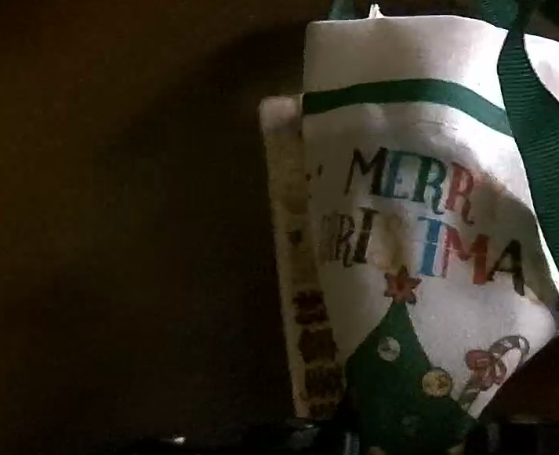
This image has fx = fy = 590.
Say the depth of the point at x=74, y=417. Roughly 211 millimeters from the viewpoint.
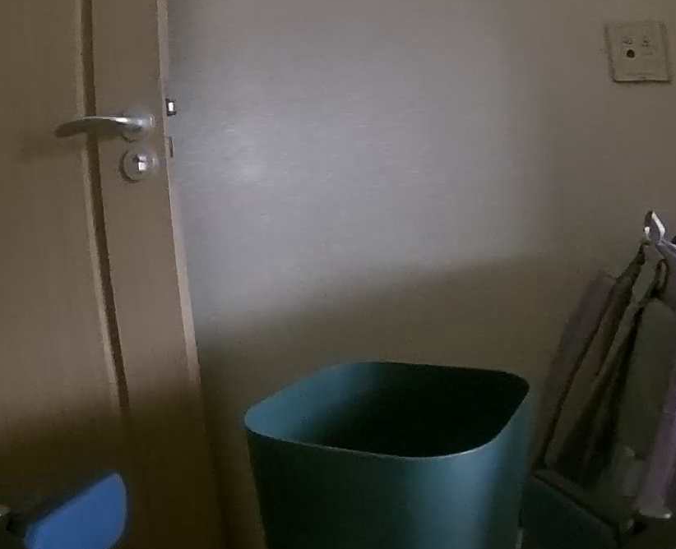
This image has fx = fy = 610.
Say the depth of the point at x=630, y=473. Roughly 496 millimeters from the viewpoint.
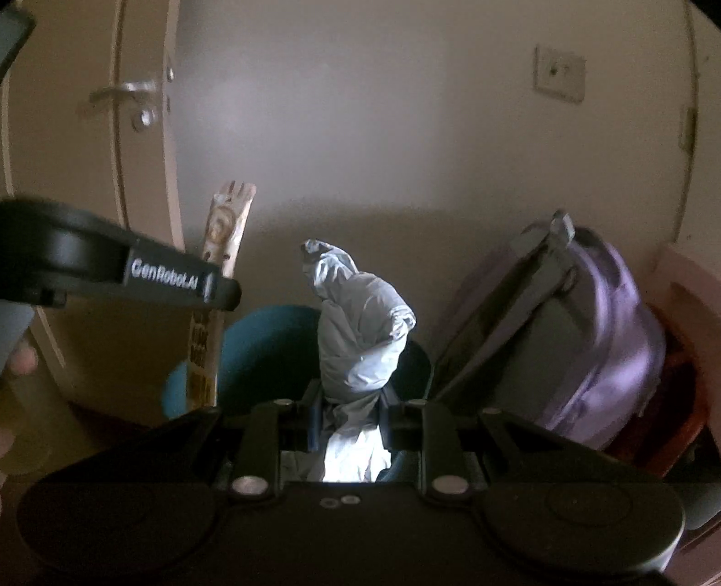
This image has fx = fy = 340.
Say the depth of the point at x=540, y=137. Roughly 448 millimeters from the viewpoint.
